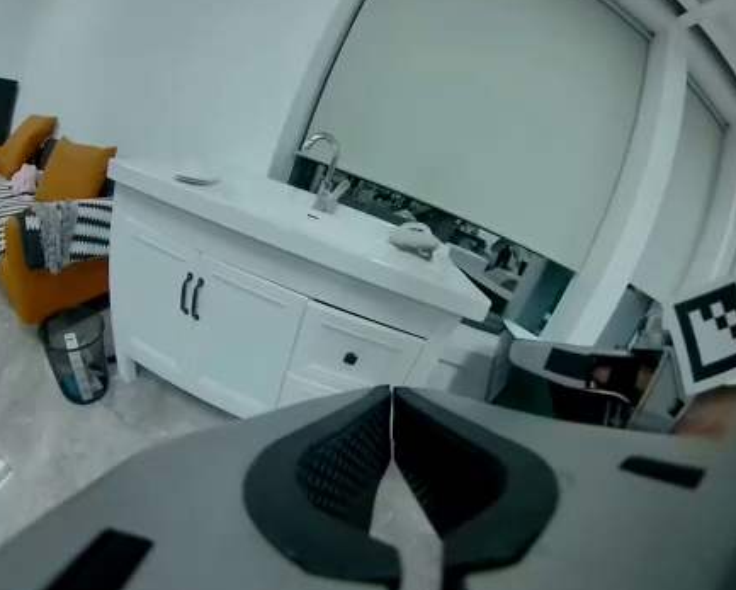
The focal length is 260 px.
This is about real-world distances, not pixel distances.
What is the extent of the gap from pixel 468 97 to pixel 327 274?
1.055 m

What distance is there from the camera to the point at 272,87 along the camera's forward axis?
806mm

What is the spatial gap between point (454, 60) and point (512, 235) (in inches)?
34.99

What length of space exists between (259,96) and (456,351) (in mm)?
1420

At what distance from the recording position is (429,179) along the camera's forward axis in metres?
1.060

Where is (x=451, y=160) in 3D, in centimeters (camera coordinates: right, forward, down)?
(37.3, 101.9, -60.3)

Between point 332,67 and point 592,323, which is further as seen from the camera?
point 592,323

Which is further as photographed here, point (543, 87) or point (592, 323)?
point (592, 323)

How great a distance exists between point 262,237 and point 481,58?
125.4 cm

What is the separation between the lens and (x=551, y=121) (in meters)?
0.890

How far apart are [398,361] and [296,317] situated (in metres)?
0.272

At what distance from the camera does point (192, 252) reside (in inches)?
22.59

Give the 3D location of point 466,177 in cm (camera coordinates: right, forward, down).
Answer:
(44.9, 104.0, -53.3)

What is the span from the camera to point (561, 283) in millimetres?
1356

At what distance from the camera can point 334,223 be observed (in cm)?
85.0

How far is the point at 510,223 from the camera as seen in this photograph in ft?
3.597

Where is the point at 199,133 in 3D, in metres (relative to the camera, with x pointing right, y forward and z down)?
(-0.754, 0.888, -0.681)

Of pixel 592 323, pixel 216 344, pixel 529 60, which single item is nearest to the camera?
pixel 216 344

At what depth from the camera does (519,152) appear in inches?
38.11

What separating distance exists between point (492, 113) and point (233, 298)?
1.267 metres

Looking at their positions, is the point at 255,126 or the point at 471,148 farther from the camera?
the point at 471,148

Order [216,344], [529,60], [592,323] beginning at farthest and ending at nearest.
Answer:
[592,323], [529,60], [216,344]

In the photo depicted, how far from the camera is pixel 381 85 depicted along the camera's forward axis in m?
0.922
